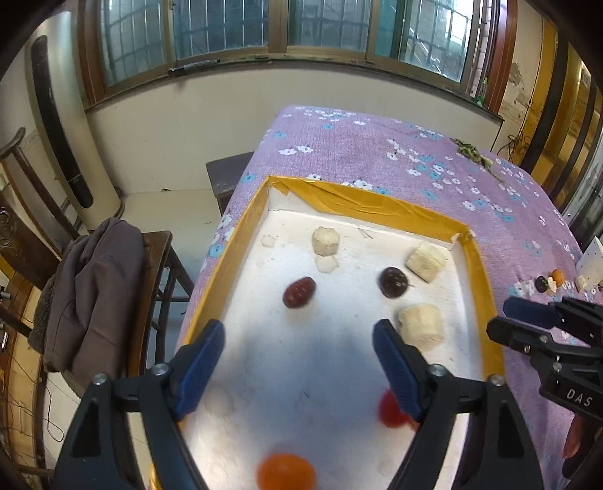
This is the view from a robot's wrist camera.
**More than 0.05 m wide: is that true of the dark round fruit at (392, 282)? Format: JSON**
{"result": false}

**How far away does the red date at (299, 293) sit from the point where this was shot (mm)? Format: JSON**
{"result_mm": 172}

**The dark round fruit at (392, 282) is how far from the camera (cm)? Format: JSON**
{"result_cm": 18}

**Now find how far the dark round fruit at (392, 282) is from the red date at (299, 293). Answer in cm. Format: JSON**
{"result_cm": 8}

